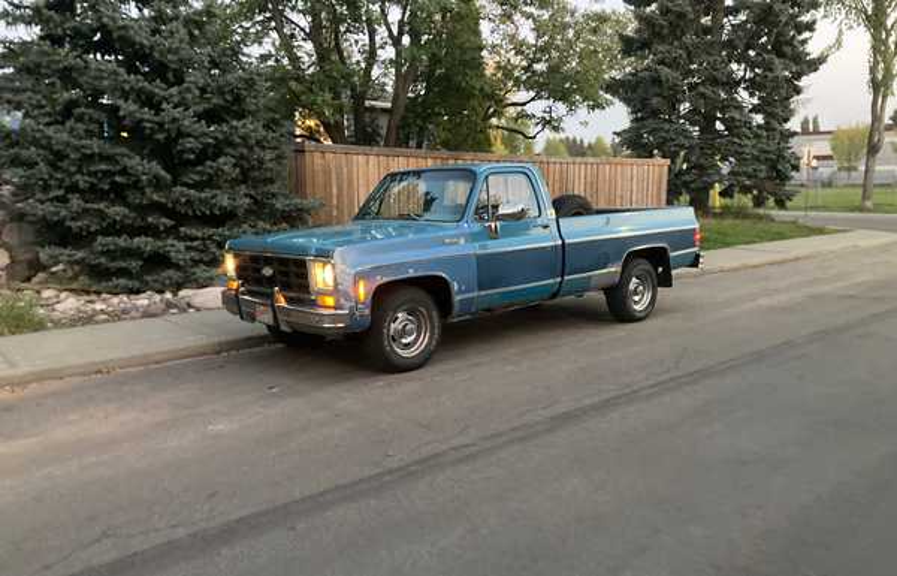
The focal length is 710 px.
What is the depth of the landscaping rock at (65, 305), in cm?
933.2
